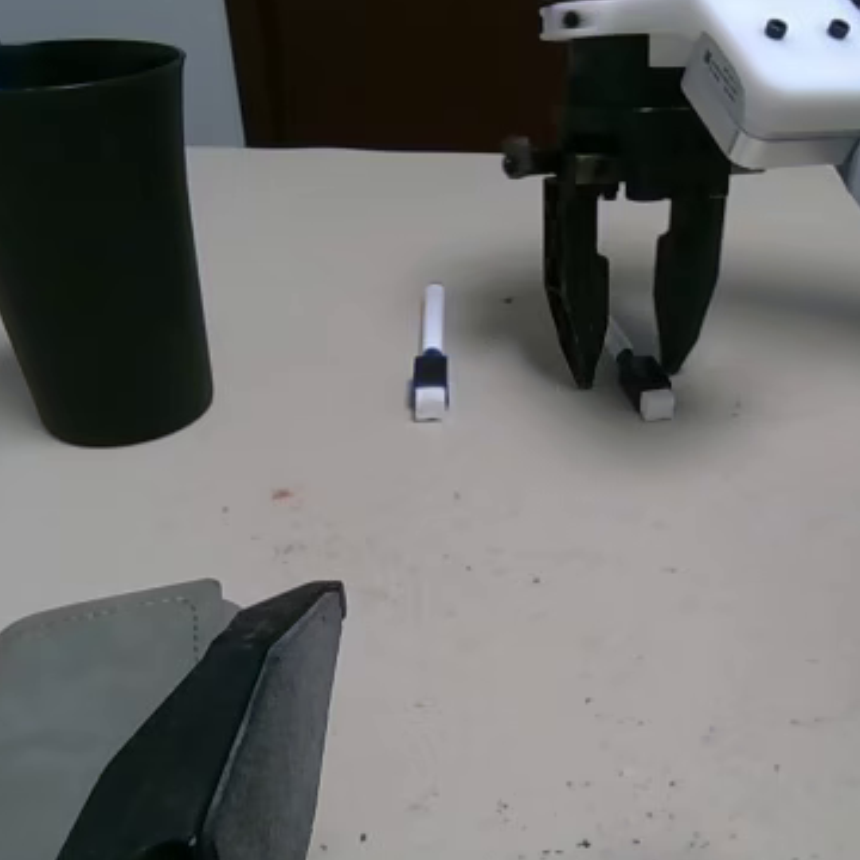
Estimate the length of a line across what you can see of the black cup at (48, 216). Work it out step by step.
Physical span ≈ 13.1 cm
Endpoints: (33, 43), (68, 440)
Span in the image = sqrt((68 - 33)^2 + (440 - 43)^2) = 399 px
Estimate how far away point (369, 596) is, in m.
0.253
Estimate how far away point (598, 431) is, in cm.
32.4
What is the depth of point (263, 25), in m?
1.925
